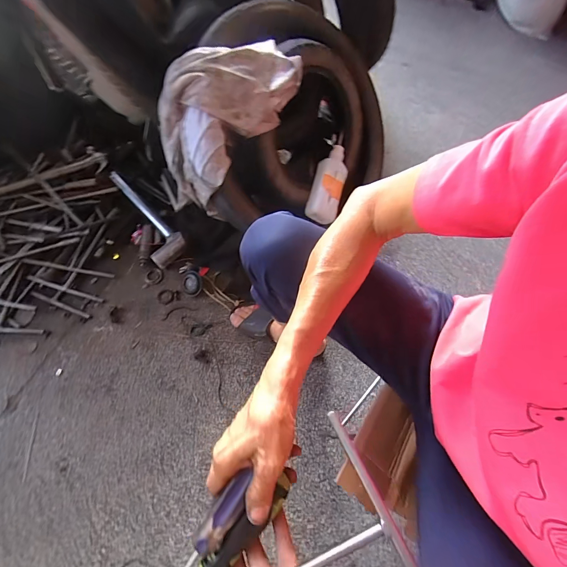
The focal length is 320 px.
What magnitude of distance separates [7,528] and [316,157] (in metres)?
1.088

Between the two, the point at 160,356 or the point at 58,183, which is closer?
the point at 160,356

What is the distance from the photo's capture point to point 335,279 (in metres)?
0.319

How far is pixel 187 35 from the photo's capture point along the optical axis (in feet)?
2.056

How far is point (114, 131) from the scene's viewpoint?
3.188 feet

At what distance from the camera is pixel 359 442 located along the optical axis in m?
0.469

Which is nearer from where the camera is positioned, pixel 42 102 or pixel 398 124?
pixel 42 102

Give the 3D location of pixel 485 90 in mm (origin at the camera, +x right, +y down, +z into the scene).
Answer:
(891, -852, 1414)

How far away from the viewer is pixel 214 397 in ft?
2.328

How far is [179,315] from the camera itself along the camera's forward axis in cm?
79.1

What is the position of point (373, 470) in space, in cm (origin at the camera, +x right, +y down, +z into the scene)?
(13.0, 27.0, 46.5)

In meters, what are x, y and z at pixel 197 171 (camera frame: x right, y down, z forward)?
(-0.174, -0.229, 0.652)

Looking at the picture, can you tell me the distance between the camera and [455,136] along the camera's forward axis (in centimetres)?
122.9

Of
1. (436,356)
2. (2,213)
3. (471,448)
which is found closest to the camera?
(471,448)

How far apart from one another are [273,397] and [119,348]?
602 mm

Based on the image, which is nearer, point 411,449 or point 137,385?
point 411,449

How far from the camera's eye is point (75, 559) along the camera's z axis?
22.78 inches

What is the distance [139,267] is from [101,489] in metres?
0.483

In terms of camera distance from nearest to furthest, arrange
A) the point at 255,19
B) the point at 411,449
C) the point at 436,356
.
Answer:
the point at 436,356 < the point at 411,449 < the point at 255,19

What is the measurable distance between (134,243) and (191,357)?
0.360 metres

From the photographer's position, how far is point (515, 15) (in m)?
1.725

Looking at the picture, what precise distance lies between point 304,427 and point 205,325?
1.073ft

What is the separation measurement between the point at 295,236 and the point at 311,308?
0.096 metres
